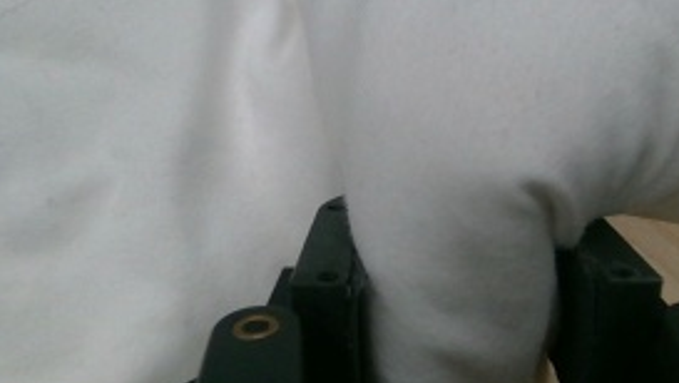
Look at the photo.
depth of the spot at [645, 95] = 6 cm
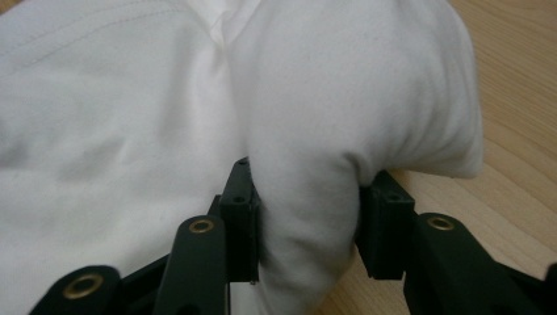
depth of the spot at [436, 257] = 6 cm
